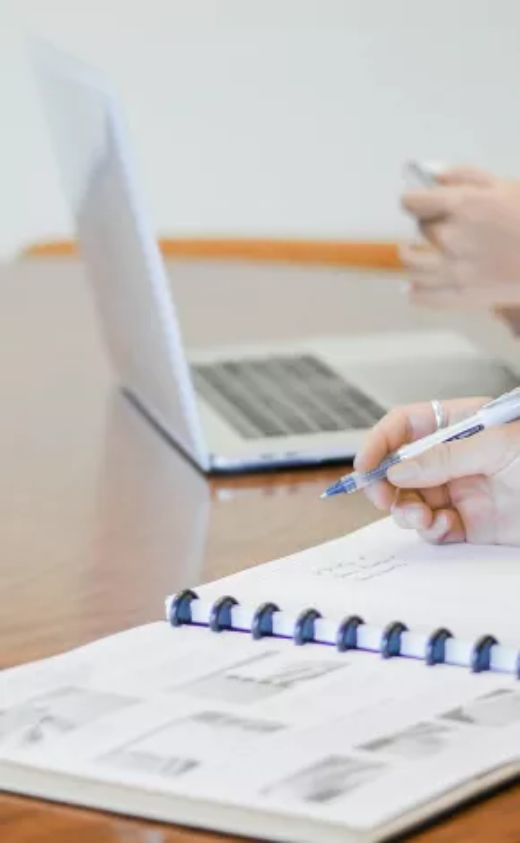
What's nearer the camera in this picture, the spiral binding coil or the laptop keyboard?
spiral binding coil
